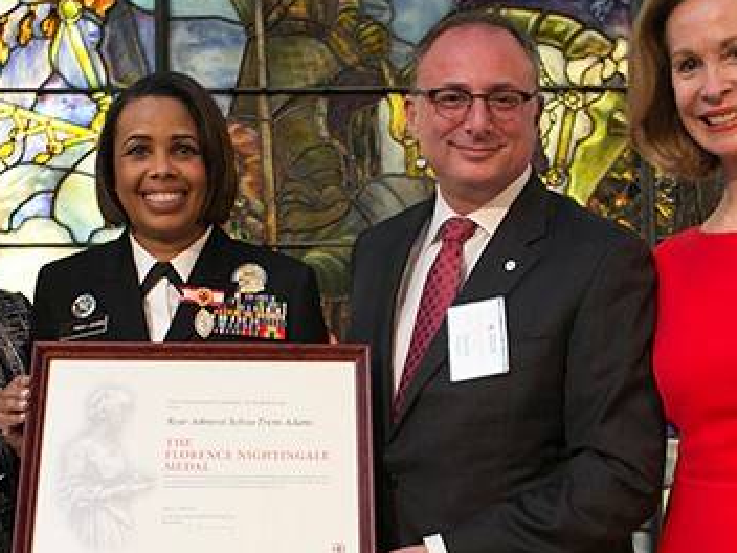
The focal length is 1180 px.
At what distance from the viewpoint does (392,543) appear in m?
1.75

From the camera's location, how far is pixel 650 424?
1665 millimetres

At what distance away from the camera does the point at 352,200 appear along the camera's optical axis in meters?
3.48

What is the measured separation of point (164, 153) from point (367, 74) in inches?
65.9

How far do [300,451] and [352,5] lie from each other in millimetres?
2118

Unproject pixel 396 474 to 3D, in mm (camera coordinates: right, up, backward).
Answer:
(42, -294, -1739)

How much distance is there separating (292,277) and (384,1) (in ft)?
5.91

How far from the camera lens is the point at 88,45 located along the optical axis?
3508 millimetres

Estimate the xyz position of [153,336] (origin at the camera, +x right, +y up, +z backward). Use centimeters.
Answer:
(-35, -10, -191)

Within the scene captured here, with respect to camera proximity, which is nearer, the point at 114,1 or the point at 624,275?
the point at 624,275

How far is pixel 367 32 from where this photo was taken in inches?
139

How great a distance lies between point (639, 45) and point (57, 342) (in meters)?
0.99

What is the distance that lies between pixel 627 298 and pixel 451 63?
0.45 m

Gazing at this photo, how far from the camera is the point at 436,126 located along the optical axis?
1821 mm

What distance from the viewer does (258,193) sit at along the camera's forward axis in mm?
3453

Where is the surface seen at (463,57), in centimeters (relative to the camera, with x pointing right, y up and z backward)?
(15, 33, -182)

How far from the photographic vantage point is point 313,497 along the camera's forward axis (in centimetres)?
168

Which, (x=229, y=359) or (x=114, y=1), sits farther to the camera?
(x=114, y=1)

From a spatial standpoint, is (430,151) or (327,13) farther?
(327,13)

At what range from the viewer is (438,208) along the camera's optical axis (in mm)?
1901

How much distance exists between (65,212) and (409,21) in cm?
116
